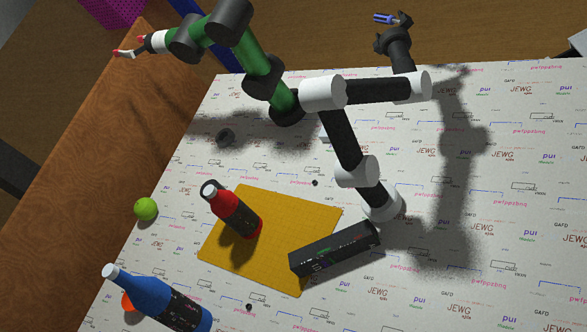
- How far back from the lens is the screwdriver seen at (385,19)? (Unit: m)
- about 1.38 m
- Check whether the distance from the camera to point (314,264) is below 3 m. Yes or no?
- yes
- Tell me how far it is between point (273,101) and the bottle seen at (160,301). (Unit: m)
- about 0.59 m
- depth check: point (273,101) beyond point (372,230)? Yes or no?
- yes
- please estimate depth for the bottle seen at (160,301)
(Unit: m)
- about 1.24 m
- Work out which of point (253,225) and point (585,290) is closer to the camera.
- point (585,290)
- please estimate depth for point (295,262)
(Unit: m)
- about 1.28 m
- Length of the straight line joining the screwdriver seen at (385,19) and point (253,225)? (Unit: m)
- about 0.57 m
